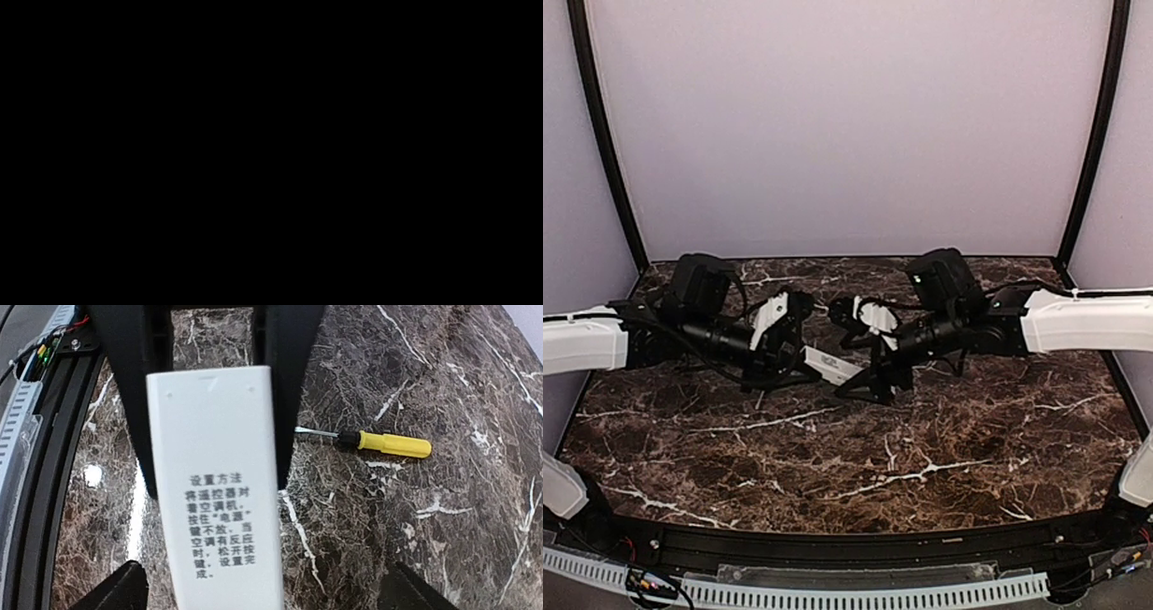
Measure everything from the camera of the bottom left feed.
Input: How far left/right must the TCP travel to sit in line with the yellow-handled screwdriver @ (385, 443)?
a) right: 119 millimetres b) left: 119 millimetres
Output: a)
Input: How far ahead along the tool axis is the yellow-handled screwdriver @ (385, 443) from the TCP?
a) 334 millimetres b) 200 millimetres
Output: b)
